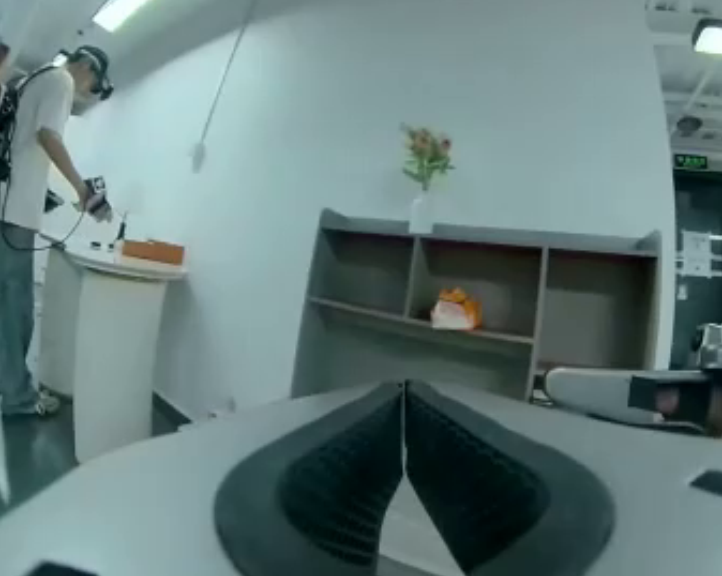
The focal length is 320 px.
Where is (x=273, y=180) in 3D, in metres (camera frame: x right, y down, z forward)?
(-0.365, -0.422, 1.252)

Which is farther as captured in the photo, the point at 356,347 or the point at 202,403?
the point at 202,403

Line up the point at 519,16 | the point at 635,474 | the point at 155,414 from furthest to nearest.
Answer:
the point at 155,414 → the point at 519,16 → the point at 635,474

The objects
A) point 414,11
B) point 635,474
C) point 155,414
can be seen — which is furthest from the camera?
point 155,414

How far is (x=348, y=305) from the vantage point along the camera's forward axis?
930 mm

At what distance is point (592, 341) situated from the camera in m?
0.686

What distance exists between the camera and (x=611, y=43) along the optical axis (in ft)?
2.052

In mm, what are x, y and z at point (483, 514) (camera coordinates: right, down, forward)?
(29, 61, 76)

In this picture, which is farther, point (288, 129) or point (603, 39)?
point (288, 129)

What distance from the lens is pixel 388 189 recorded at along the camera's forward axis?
3.258ft

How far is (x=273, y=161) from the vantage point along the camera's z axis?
126.5cm

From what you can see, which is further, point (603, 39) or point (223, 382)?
point (223, 382)

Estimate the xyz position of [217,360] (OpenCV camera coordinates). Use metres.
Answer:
(-0.600, 0.317, 1.352)

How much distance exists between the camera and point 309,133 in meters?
1.179

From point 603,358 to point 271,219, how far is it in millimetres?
1188

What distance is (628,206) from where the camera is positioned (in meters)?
0.641

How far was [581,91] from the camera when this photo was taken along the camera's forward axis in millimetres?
686

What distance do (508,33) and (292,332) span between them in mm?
1289

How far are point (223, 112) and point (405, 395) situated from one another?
1.820m

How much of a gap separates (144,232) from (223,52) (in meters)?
1.176

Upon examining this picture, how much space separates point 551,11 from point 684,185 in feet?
9.643

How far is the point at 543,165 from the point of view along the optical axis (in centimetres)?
75.2

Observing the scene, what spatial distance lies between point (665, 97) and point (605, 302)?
2.268m
